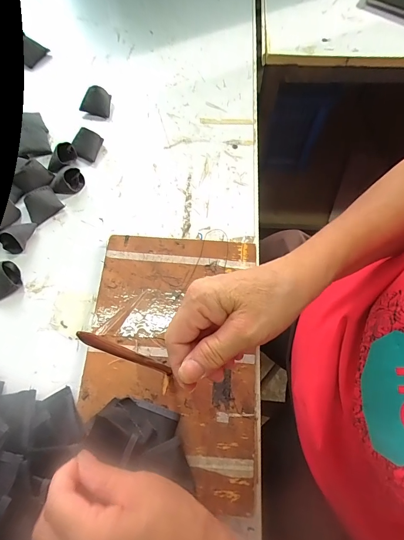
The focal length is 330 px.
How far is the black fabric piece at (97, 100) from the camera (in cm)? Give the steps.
Edges: (80, 103), (110, 114)
Actual size ≈ 4.4 cm
Apparent size = √((110 − 80)² + (114 − 103)²) = 32 px
Depth = focal length × actual size / apparent size = 330 × 4.4 / 32 = 45.4 cm
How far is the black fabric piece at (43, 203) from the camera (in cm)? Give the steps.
Edges: (30, 220), (60, 200)
Actual size ≈ 4.5 cm
Apparent size = √((60 − 30)² + (220 − 200)²) = 36 px
Depth = focal length × actual size / apparent size = 330 × 4.5 / 36 = 41.2 cm
